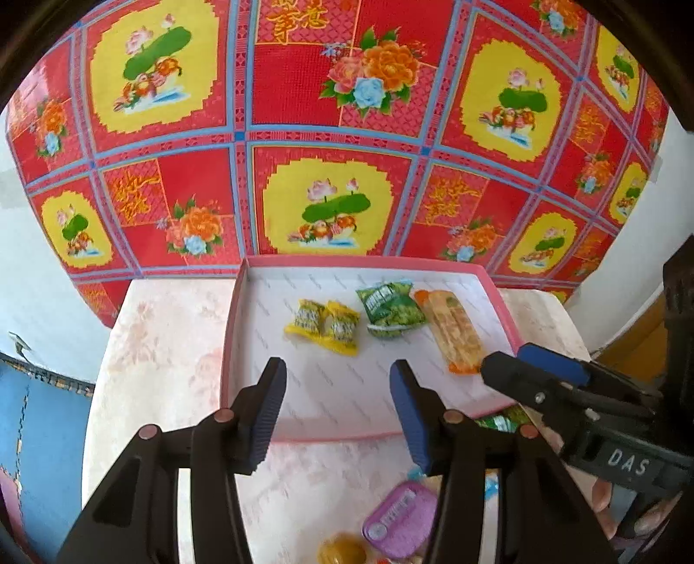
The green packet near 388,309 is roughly 1.8 in across.
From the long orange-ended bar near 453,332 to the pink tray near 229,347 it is 8.0 in.
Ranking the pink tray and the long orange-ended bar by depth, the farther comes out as the long orange-ended bar.
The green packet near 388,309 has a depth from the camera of 9.3 in.
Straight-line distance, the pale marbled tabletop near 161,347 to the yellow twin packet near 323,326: 6.2 in.
